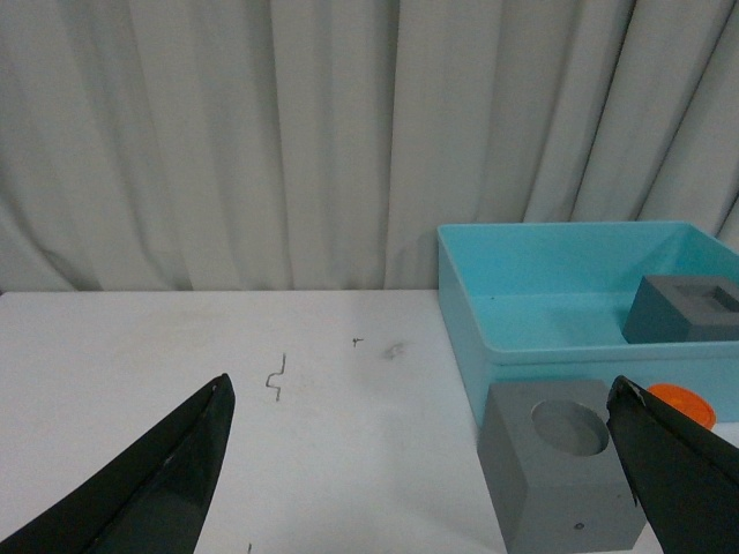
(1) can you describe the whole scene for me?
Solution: a white table stands in front of a pale grey curtain, with a teal bin on the right that has a grey block with a square recess inside it. in front of the bin are a grey block with a round recess and a partly hidden orange round object. two dark gripper fingers reach in from the bottom corners, and there are a few small dark marks on the table.
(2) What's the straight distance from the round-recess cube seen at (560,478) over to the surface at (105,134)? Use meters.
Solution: I'd say 0.53 m.
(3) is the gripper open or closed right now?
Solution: it's open
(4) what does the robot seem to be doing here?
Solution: probably sorting blocks into a bin
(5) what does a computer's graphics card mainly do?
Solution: renders images for the display
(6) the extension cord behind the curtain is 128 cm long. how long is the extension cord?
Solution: the extension cord is 128 cm long.
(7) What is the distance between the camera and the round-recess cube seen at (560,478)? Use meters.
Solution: Around 0.28 m.
